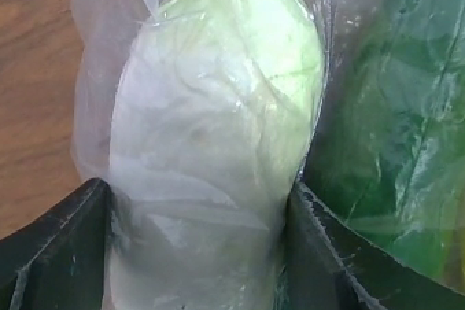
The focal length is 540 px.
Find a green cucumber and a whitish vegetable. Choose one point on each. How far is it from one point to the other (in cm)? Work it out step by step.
Green cucumber: at (394, 147), depth ≈ 14.1 cm
Whitish vegetable: at (214, 114), depth ≈ 12.4 cm
Difference across the image ≈ 4.8 cm
Depth difference = 14.1 − 12.4 = 1.7 cm
Straight-line distance = √(difference across the image² + depth difference²) = √(4.8² + 1.7²) = 5.1 cm
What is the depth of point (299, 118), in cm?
13.1
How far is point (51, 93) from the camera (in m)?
0.18
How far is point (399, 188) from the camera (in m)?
0.14
